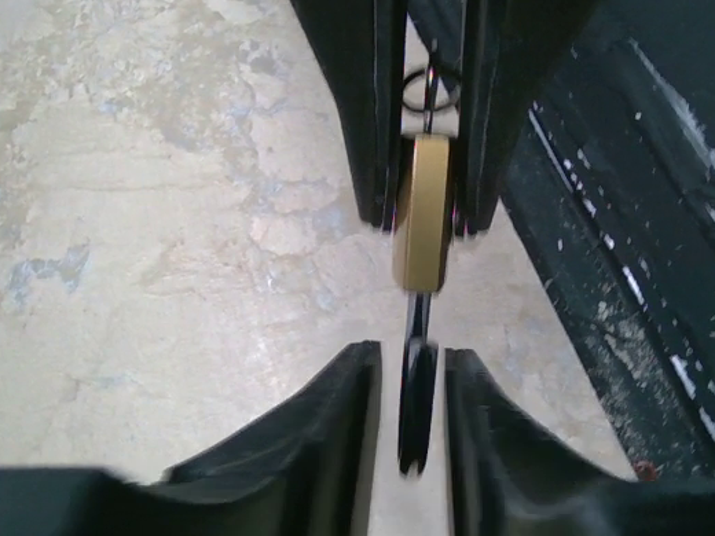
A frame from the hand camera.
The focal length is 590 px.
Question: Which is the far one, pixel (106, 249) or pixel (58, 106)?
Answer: pixel (58, 106)

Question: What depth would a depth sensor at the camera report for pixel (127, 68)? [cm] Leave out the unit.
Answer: 42.8

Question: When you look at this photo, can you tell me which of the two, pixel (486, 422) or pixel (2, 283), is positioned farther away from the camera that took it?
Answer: pixel (2, 283)

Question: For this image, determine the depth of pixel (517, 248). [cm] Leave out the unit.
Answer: 28.6

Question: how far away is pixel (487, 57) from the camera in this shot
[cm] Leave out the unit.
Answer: 8.6

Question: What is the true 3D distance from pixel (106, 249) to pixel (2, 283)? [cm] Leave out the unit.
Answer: 7.4

